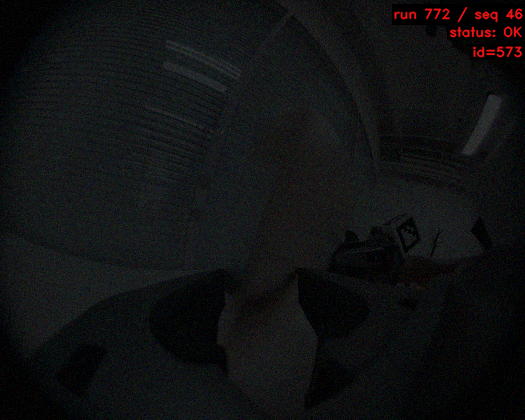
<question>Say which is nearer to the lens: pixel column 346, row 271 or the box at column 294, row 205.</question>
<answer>the box at column 294, row 205</answer>
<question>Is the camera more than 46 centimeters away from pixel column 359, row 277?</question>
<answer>no</answer>
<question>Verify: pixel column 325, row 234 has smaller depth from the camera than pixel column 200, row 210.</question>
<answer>yes</answer>
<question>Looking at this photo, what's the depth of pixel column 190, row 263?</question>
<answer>34.0 centimeters</answer>
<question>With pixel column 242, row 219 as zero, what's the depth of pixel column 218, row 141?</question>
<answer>23.1 centimeters</answer>
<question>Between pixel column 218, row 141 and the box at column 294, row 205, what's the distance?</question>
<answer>33.4 centimeters</answer>
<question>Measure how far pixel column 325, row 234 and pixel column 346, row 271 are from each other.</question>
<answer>19.5 centimeters</answer>
